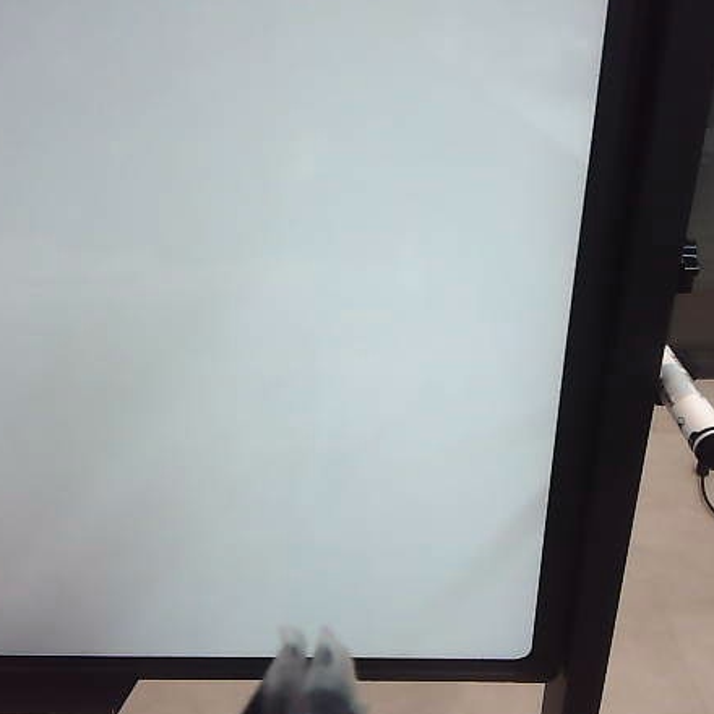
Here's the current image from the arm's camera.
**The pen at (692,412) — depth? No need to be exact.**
Around 0.29 m.

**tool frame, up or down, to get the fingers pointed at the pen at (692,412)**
Down.

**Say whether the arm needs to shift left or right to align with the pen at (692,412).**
Right.

